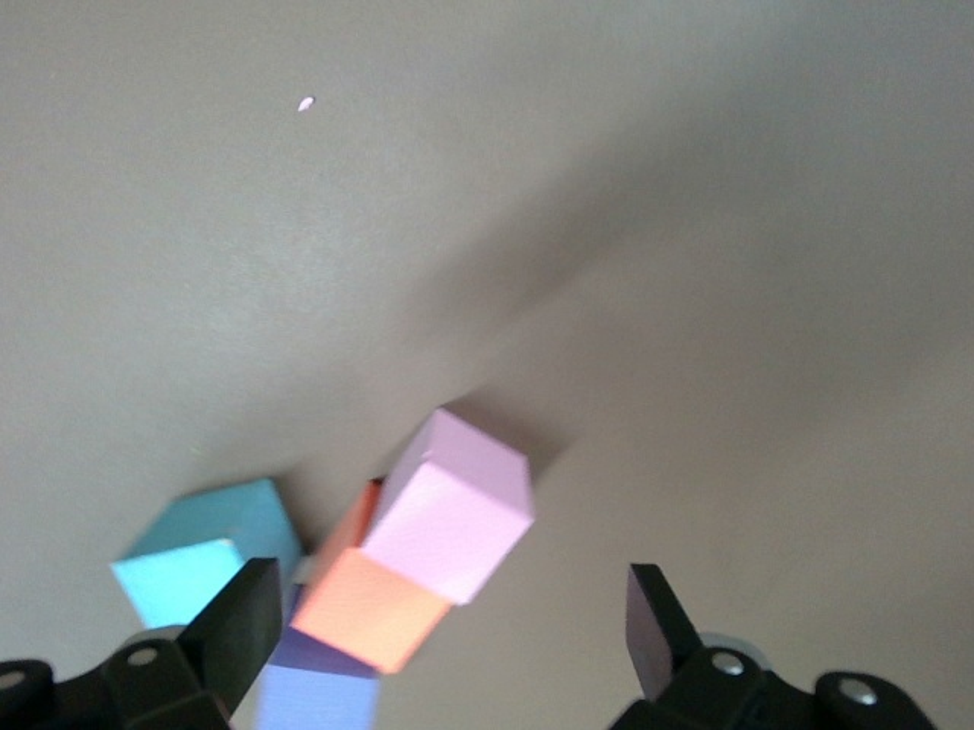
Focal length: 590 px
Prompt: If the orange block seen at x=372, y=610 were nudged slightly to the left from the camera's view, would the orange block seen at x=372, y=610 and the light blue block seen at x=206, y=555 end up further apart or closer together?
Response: closer together

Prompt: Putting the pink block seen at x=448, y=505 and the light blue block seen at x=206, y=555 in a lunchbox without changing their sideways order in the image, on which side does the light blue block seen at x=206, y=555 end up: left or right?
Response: left

